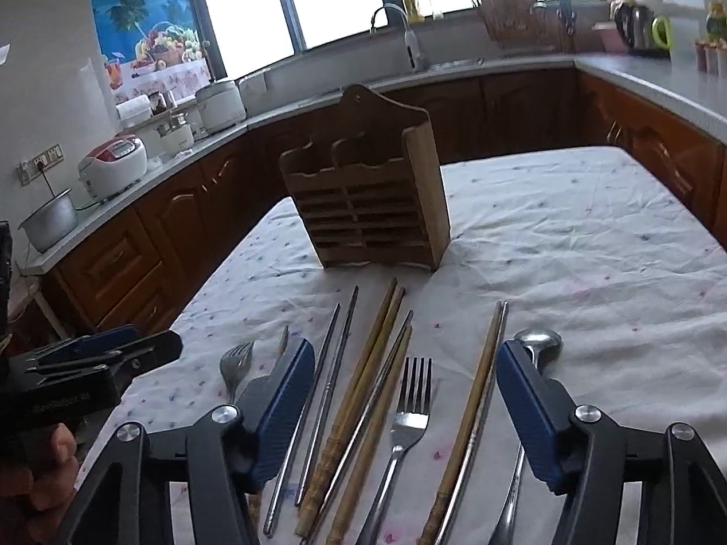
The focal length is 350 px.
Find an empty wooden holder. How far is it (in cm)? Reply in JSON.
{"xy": [367, 198], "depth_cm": 32.5}
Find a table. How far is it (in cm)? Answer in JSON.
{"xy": [625, 261], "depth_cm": 27.9}
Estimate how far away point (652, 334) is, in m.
0.207
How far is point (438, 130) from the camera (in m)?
1.303
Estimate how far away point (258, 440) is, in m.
0.070
